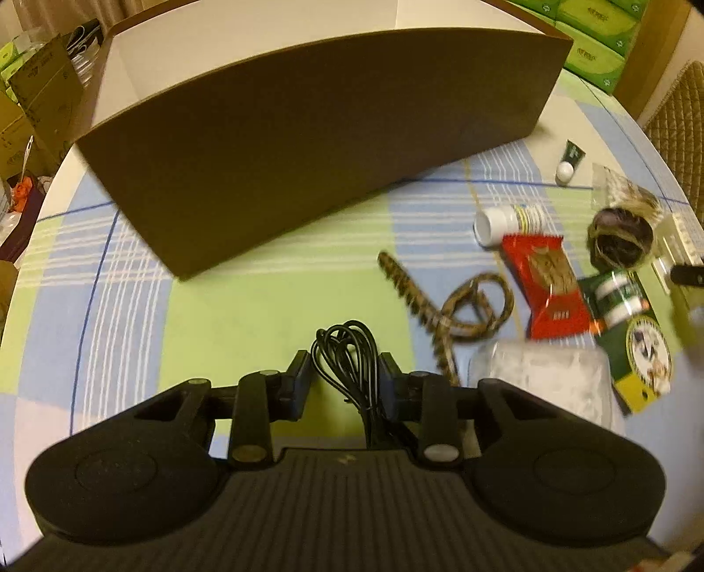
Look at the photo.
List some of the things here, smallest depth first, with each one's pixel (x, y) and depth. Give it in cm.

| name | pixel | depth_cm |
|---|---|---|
| brown cardboard box | [220, 129] | 12.2 |
| clear plastic container | [577, 381] | 13.8 |
| brown hair clip | [445, 329] | 15.4 |
| red snack packet | [548, 280] | 16.5 |
| white pill bottle | [491, 225] | 18.9 |
| small green tube | [573, 155] | 24.4 |

